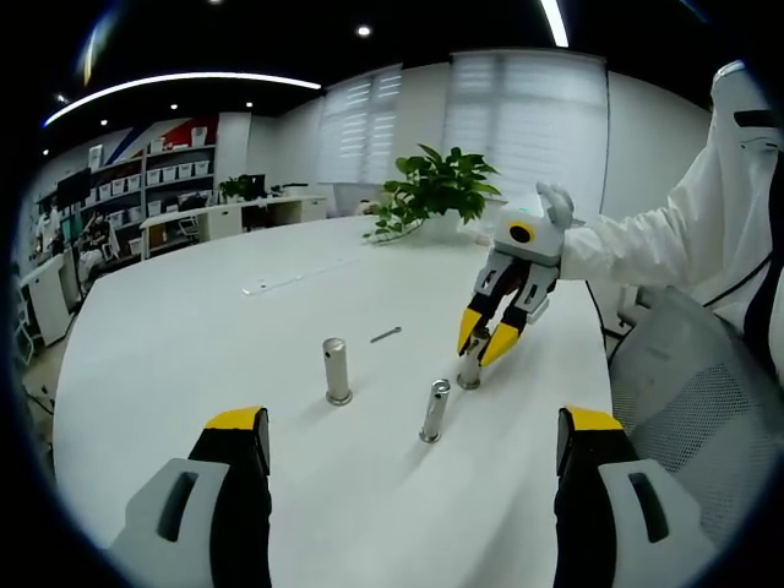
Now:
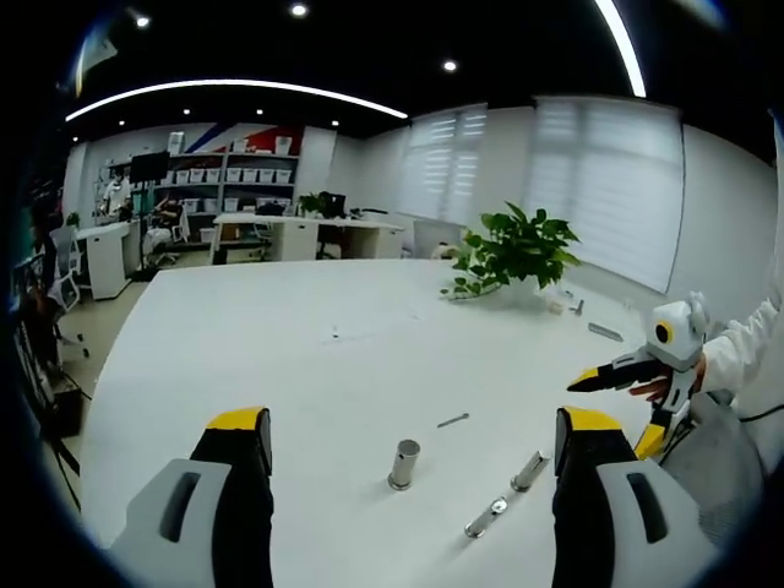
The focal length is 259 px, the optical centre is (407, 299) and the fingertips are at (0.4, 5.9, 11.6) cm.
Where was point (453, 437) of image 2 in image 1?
[387, 349]
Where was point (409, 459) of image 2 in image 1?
[337, 356]
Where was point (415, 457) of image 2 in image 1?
[342, 352]
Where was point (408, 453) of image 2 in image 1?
[333, 348]
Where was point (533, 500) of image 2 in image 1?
[486, 396]
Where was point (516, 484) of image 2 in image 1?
[463, 382]
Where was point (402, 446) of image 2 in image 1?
[326, 343]
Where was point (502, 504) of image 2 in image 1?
[445, 387]
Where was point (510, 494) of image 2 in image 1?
[457, 389]
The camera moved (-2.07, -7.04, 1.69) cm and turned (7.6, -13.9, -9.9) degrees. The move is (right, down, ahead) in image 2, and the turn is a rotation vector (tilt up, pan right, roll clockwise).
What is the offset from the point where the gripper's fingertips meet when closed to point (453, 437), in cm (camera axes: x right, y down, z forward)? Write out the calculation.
In image 1: (387, 349)
Lens distortion: too large to triangulate
Estimated depth ≈ 29.5 cm
Right of the camera ≈ 5.9 cm
Down from the camera ≈ 17.8 cm
Offset = (right, down, depth) − fingertips = (5.9, 17.8, 29.5) − (0.4, 5.9, 11.6) = (5.5, 11.9, 17.9) cm
If I closed now, would that point be between the fingertips? no
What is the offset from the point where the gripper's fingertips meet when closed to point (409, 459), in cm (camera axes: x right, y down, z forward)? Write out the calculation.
In image 1: (337, 356)
Lens distortion: too large to triangulate
Estimated depth ≈ 19.7 cm
Right of the camera ≈ 0.2 cm
Down from the camera ≈ 14.2 cm
Offset = (right, down, depth) − fingertips = (0.2, 14.2, 19.7) − (0.4, 5.9, 11.6) = (-0.2, 8.3, 8.1) cm
If I closed now, would that point be between the fingertips? no
